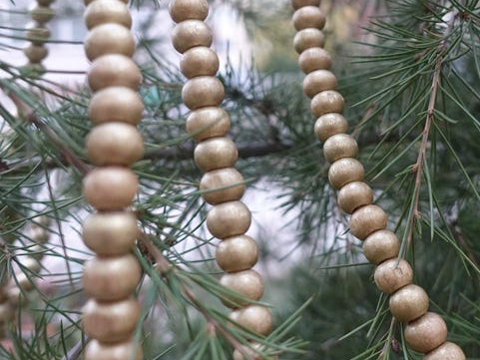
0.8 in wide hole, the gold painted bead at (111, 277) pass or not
Yes
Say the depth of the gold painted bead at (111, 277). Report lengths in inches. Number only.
6.1
